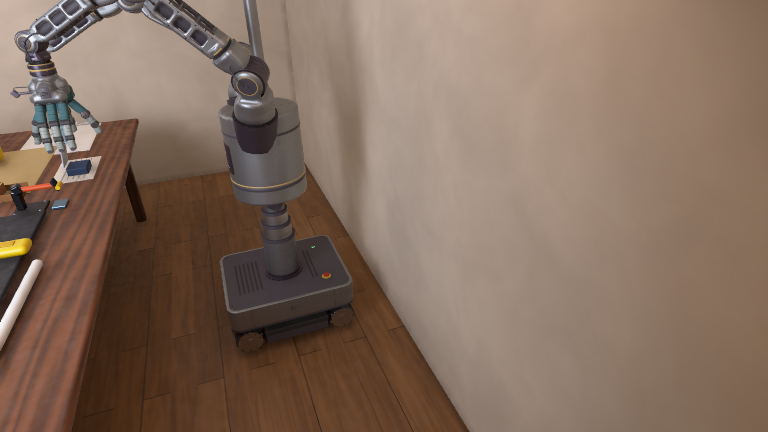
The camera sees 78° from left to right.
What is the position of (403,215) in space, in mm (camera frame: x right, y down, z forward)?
(92, -2, 2239)

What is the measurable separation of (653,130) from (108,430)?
2302 mm

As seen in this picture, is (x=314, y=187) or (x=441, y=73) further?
(x=314, y=187)

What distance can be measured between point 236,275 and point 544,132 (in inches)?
73.15

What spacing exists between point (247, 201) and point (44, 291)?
0.830 meters

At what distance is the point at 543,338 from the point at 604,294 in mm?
317

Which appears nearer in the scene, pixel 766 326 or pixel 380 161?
pixel 766 326

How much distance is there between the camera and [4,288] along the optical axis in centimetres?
164.1

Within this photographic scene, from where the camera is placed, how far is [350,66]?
257.2 cm

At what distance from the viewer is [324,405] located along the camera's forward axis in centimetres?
211.6

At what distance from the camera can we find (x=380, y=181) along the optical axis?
2.467 metres

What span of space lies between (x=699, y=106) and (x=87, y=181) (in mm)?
2667

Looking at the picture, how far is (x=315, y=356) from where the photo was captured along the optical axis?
7.783 ft

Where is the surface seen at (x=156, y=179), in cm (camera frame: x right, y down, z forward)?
(-201.9, -32.4, 419.9)

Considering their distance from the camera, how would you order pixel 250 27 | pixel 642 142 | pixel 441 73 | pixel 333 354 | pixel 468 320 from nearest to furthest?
pixel 642 142, pixel 441 73, pixel 468 320, pixel 250 27, pixel 333 354

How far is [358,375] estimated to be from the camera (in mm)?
2262

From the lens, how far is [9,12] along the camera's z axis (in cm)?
331.8

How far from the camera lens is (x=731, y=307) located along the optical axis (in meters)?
0.805

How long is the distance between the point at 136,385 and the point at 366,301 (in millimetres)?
1218

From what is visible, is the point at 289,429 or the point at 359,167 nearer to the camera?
the point at 289,429

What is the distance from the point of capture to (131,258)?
316.5 centimetres

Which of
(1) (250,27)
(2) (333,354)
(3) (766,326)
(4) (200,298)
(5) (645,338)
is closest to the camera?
(3) (766,326)

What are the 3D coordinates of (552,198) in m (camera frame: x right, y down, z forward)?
(0.424, -0.044, 1.192)
